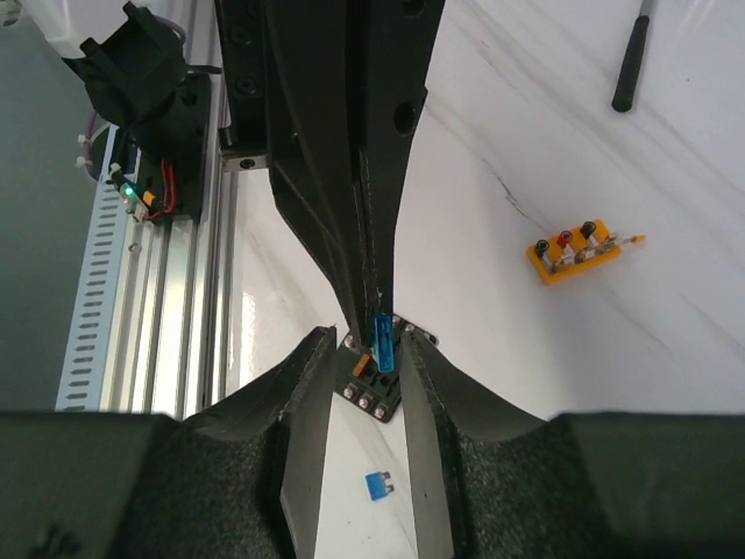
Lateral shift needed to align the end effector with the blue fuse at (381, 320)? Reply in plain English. The left-right offset of the blue fuse at (381, 320) with respect to the end effector is 0.8cm right.
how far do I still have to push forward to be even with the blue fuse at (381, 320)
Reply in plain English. Along the tool axis, the blue fuse at (381, 320) sits beyond the tool tip by 1.2cm.
